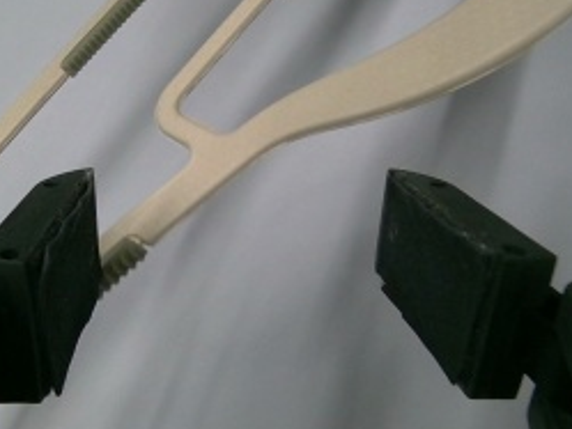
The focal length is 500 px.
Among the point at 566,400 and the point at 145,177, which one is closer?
the point at 566,400

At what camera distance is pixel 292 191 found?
7.13 inches

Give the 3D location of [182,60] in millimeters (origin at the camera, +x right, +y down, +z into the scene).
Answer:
(-50, -74, 232)

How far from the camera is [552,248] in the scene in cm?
14.9

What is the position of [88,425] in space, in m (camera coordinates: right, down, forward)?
(-0.068, 0.073, 0.163)

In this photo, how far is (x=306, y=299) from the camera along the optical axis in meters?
0.162

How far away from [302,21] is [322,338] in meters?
0.138

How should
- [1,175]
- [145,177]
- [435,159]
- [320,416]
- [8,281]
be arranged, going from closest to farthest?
[8,281] < [320,416] < [435,159] < [145,177] < [1,175]

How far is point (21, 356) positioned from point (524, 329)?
0.077 m

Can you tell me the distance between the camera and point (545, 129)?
16.5 centimetres

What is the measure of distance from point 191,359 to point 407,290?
8.9 cm

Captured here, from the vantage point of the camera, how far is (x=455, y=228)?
3.44 inches

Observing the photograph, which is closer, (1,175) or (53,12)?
(1,175)

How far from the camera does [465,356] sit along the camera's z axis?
8.6 centimetres

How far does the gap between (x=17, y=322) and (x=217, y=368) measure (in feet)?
0.323

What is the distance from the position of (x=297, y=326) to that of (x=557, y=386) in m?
0.089

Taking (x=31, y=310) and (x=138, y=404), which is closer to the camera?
(x=31, y=310)

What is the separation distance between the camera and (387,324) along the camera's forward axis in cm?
15.1

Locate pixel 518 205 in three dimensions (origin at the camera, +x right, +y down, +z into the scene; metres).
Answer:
(0.067, -0.003, 0.157)

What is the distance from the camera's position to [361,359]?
14.9 centimetres

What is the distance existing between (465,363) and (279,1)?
0.192 m

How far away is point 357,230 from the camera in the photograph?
167 millimetres

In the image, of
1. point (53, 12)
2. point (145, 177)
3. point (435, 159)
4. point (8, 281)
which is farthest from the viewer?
point (53, 12)
